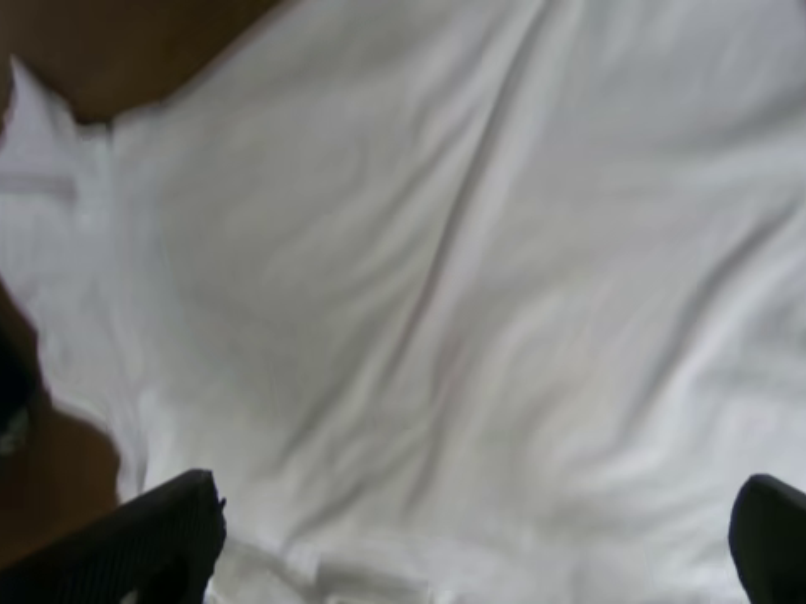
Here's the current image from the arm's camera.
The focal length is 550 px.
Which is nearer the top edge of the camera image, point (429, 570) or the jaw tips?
The jaw tips are nearer the top of the camera image than point (429, 570).
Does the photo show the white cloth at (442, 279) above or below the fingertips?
In the photo, the white cloth at (442, 279) is above the fingertips.
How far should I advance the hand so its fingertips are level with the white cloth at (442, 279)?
22.6 cm in the pointing direction.
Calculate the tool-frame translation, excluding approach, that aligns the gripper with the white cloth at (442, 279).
The gripper should go 2.2 cm left and 5.1 cm down.
